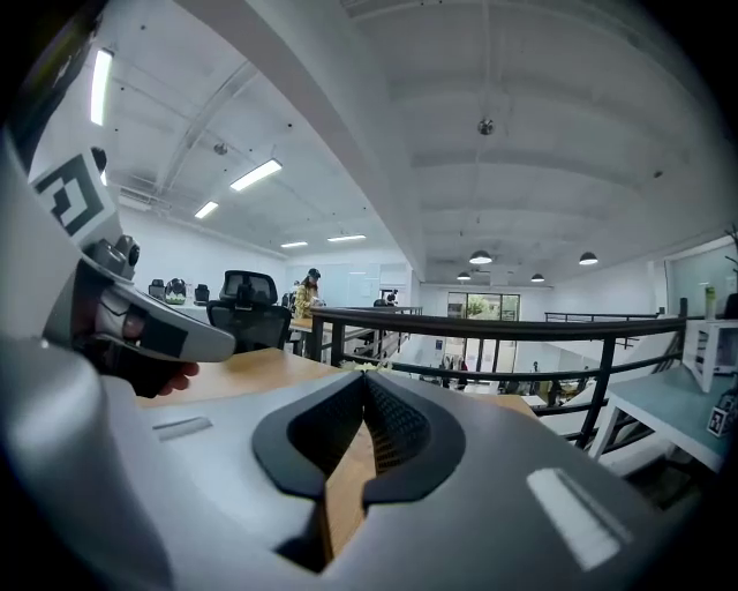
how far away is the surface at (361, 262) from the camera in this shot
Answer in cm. 613.6cm
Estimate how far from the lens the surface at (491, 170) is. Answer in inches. 103.2in
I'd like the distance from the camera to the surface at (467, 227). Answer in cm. 488.6cm
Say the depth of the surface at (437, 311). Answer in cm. 658.9cm
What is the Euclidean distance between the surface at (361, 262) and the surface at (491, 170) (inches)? 183.0in
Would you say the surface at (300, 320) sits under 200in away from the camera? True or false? True
